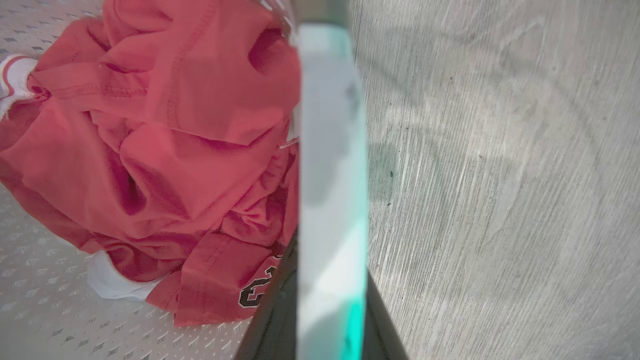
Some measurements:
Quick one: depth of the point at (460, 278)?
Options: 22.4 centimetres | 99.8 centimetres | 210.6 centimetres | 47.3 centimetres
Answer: 22.4 centimetres
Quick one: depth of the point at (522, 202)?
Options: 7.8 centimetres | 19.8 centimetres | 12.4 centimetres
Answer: 19.8 centimetres
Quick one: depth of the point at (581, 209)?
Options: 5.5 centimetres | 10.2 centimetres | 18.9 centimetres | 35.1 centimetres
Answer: 18.9 centimetres
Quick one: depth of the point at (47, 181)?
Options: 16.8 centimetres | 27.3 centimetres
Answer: 16.8 centimetres
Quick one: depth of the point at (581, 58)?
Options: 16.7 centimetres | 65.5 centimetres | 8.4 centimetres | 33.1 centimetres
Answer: 16.7 centimetres
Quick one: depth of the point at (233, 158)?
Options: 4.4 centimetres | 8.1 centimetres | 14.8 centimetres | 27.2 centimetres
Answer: 14.8 centimetres
